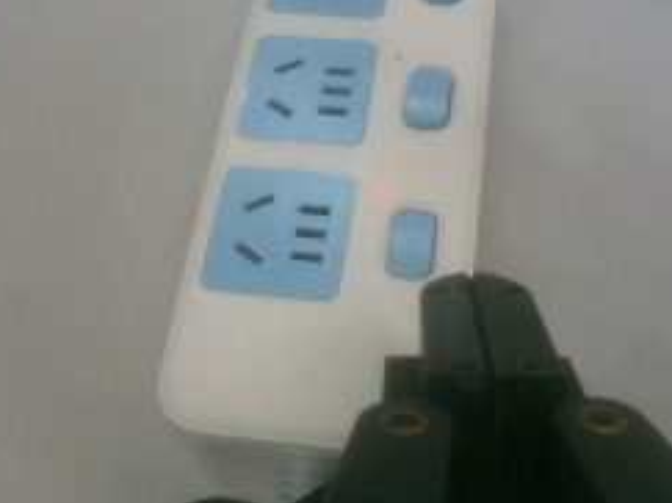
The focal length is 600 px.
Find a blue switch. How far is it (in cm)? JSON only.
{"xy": [410, 244], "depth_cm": 14.7}
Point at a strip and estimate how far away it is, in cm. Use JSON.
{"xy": [288, 228], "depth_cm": 14.9}
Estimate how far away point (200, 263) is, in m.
0.147
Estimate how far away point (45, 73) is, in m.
0.201
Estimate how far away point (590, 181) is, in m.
0.184
